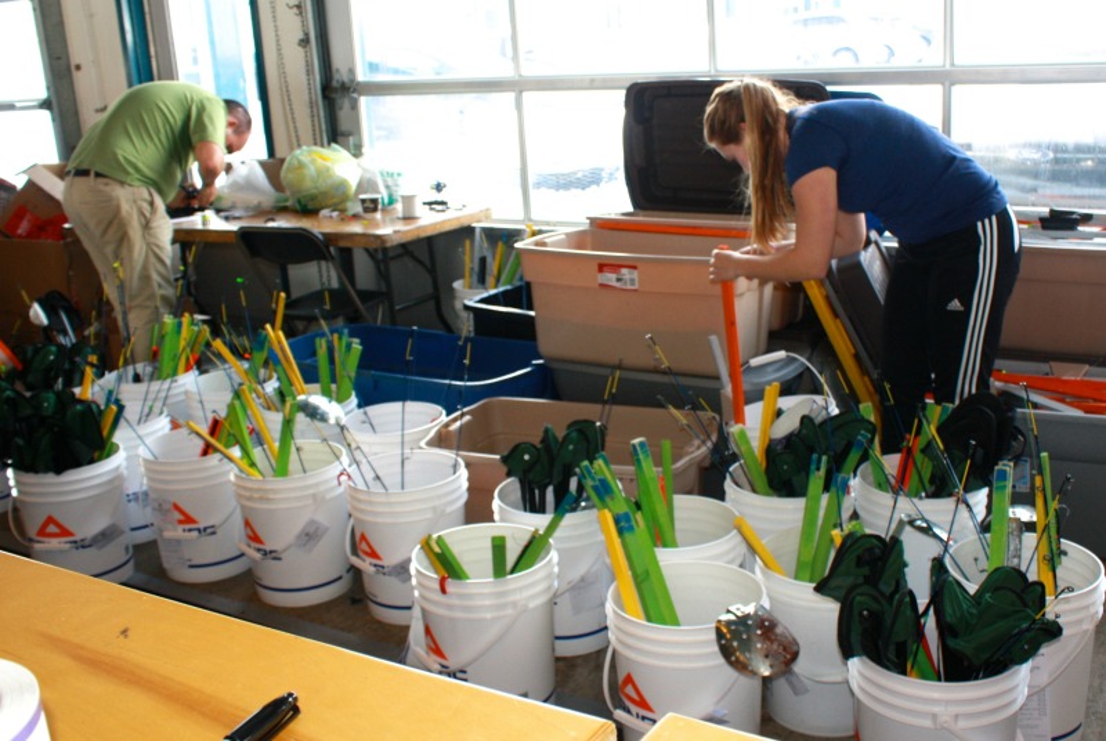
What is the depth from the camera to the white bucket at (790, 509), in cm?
166.7
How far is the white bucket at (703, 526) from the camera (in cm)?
169.8
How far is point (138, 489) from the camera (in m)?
2.24
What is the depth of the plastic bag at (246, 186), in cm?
446.5
